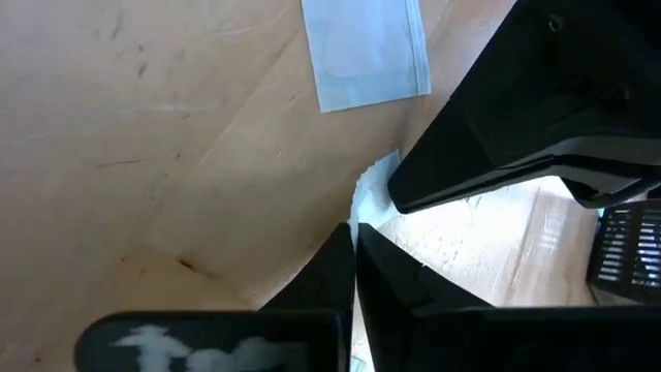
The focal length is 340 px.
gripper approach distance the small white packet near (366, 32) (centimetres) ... 3.3
